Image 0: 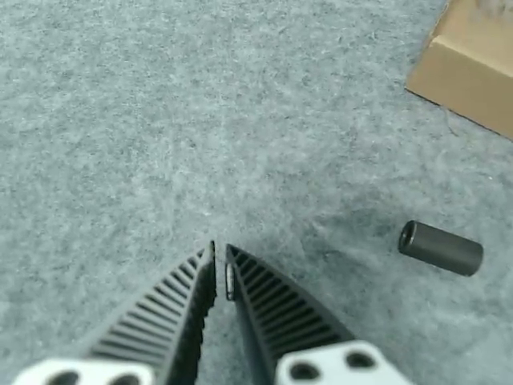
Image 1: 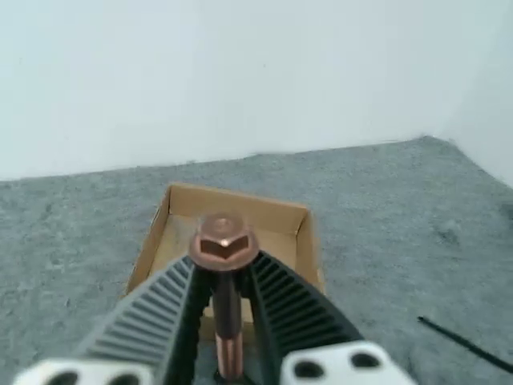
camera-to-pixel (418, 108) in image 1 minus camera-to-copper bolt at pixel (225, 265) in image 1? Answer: 0.630m.
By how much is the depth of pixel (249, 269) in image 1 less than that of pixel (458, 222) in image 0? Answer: 0.079m.
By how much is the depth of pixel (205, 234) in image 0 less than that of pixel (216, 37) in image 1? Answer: 0.289m.
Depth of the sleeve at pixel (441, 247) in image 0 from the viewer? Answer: 0.169m.
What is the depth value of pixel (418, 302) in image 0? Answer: 0.176m.
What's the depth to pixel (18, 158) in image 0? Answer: 0.184m.
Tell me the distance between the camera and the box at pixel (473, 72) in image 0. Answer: 0.190m.
